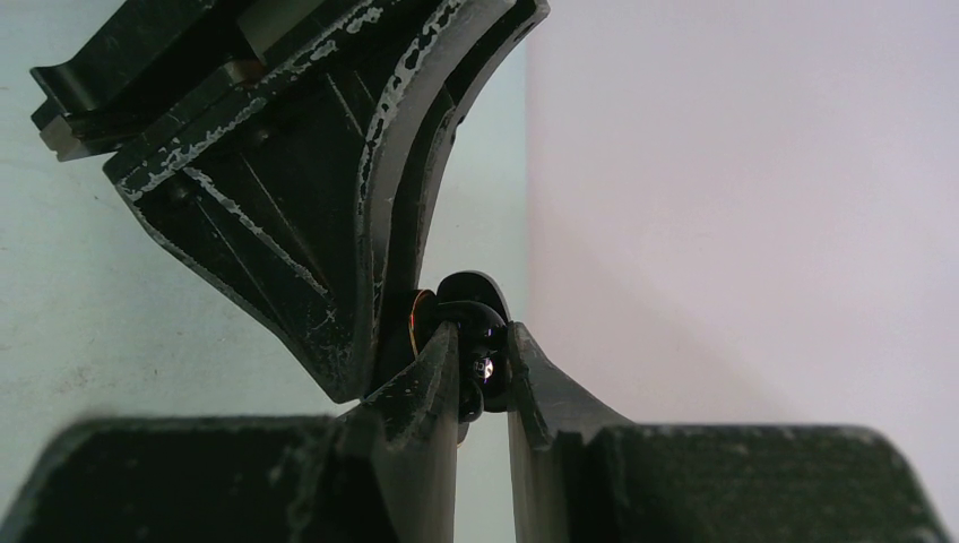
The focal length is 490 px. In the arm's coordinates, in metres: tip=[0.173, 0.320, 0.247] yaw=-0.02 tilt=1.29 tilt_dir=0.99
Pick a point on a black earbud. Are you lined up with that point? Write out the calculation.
Black earbud: pixel (486, 364)
Spot straight below the gripper: (102, 321)
Error right in the picture ≈ -0.007 m (as if seen from straight overhead; perspective puts the point's pixel right of the landing spot)
Error up in the picture ≈ -0.010 m
Picture right, in the arm's axes = (cos(yaw), sin(yaw)) = (cos(-0.02), sin(-0.02)) = (1.000, -0.020)
Picture up, in the arm's axes = (-sin(yaw), cos(yaw)) = (0.020, 1.000)
Move = error right × picture right + error up × picture up = -0.007 × (1.000, -0.020) + (-0.010) × (0.020, 1.000) = (-0.007, -0.010) m
New position = tip + move = (0.173, 0.320) + (-0.007, -0.010) = (0.166, 0.310) m
Distance to move = √((-0.007)² + (-0.010)²) = 0.012 m
Lined up (within 0.02 m)? 0.012 < 0.02, so yes
